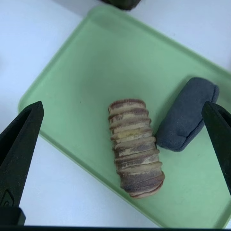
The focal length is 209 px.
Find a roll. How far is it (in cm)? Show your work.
Position in the image: (134, 151)
Edge pixels: (123, 99), (146, 196)
Apparent span = √((146 − 123)² + (196 − 99)²) = 100 px
Actual span ≈ 14.7 cm
Depth = focal length × actual span / apparent span = 209 × 14.7 / 100 = 30.7 cm
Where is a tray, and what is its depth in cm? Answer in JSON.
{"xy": [96, 64], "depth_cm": 37.8}
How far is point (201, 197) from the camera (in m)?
0.318
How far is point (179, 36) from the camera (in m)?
0.375
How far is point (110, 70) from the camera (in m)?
0.373
